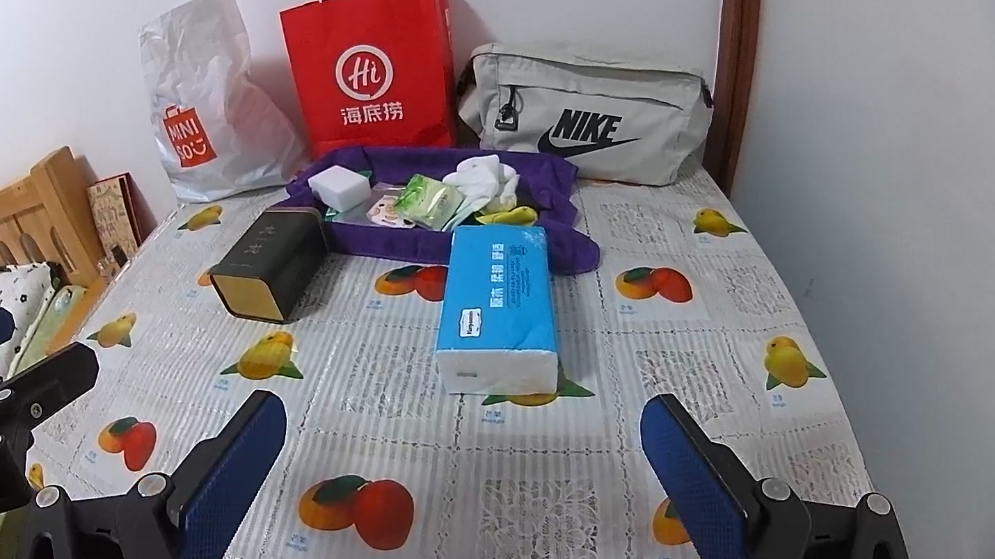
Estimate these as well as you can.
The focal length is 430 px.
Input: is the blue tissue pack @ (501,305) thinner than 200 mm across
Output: yes
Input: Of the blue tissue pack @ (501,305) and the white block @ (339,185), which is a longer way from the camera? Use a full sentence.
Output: For the blue tissue pack @ (501,305) versus the white block @ (339,185), the deeper object is the white block.
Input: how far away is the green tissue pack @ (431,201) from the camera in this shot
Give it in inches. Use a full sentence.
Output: In camera coordinates, the green tissue pack @ (431,201) has a depth of 18.6 in.
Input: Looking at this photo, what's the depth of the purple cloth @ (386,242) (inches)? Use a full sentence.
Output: From the lens, the purple cloth @ (386,242) is about 18.1 in away.
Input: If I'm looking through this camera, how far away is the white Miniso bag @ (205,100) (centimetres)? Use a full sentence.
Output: Along the camera's viewing axis, the white Miniso bag @ (205,100) is 48.8 cm out.
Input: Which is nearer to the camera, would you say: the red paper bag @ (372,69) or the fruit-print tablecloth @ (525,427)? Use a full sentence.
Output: Of the fruit-print tablecloth @ (525,427) and the red paper bag @ (372,69), the one nearer the lens is the fruit-print tablecloth.
